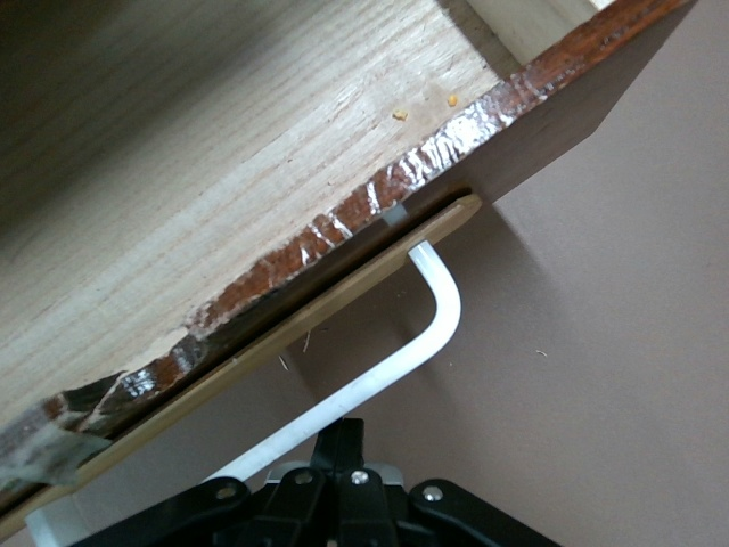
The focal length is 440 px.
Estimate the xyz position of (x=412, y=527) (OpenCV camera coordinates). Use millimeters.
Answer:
(11, 60, 107)

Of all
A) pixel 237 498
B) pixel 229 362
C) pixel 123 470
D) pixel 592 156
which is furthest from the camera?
pixel 123 470

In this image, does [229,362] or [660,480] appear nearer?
[229,362]

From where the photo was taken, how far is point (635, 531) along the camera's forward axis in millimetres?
247

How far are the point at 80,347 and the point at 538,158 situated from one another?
234 mm

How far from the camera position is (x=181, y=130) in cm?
23.1

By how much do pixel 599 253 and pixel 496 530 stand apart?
0.717 feet

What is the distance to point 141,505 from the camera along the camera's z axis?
12.24 inches

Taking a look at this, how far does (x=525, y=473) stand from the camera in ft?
0.86

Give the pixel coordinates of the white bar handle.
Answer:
(439,319)

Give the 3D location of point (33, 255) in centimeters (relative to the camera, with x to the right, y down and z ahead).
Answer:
(-18.0, -1.2, 23.5)

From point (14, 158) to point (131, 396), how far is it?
0.21m

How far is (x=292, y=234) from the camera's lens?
21.5 cm

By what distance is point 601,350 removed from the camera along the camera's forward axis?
26.2 centimetres

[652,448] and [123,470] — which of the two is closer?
[652,448]

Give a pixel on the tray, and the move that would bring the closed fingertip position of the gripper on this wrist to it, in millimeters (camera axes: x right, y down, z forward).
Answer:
(228, 171), offset (-61, -117, 60)

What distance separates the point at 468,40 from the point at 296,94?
0.09m

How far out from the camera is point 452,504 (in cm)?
10.4

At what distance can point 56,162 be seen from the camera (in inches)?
9.44
